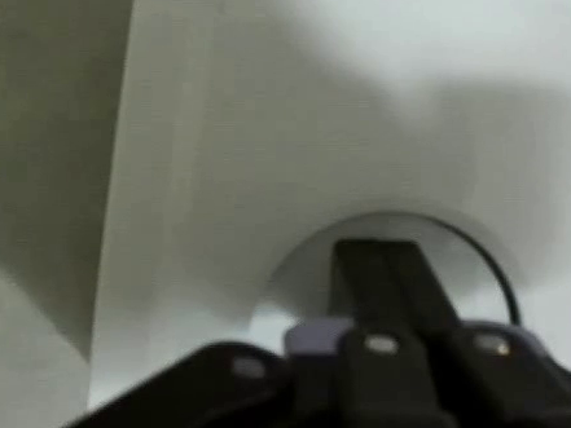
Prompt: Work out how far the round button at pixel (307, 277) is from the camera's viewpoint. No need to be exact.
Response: 0.17 meters

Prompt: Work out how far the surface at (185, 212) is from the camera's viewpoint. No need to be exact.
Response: 0.16 meters

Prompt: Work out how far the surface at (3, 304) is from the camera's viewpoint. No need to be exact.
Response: 0.33 meters

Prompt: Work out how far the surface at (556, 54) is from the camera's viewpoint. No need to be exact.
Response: 0.16 meters

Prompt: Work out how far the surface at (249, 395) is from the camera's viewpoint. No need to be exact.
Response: 0.12 meters

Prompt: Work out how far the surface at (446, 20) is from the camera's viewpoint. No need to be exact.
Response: 0.16 meters

